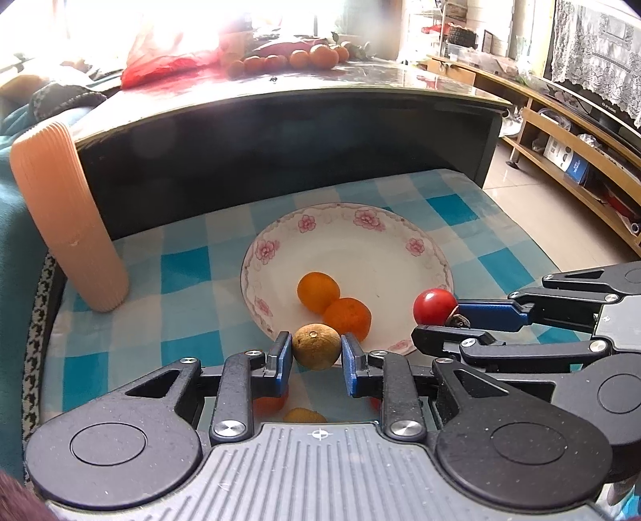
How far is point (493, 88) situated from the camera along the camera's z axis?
46.46 inches

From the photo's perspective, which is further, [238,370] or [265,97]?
[265,97]

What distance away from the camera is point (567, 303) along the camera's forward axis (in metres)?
0.111

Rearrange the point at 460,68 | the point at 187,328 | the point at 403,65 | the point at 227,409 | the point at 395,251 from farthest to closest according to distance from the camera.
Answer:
the point at 460,68 → the point at 403,65 → the point at 395,251 → the point at 187,328 → the point at 227,409

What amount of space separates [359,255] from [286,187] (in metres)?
0.134

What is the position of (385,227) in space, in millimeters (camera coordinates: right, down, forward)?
(67, -44, 302)

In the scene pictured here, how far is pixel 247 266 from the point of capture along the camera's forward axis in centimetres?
25.0

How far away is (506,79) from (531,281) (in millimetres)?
1380

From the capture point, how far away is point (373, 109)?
311mm

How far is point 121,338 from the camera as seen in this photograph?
8.94 inches

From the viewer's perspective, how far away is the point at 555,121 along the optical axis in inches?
32.59

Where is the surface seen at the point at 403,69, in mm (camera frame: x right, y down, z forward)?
(159, -382, 462)

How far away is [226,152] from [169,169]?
0.066 m

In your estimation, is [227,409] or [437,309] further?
[437,309]

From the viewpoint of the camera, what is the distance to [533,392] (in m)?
0.078

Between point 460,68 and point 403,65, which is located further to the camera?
point 460,68

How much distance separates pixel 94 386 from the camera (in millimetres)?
190

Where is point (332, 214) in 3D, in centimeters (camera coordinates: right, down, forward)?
(1.3, -5.9, 31.1)

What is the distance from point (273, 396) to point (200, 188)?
282 mm

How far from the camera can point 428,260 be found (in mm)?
269

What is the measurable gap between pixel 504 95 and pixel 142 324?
1.806 m

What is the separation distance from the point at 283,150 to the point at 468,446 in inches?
12.91

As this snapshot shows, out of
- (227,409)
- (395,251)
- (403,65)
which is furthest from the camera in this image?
(403,65)
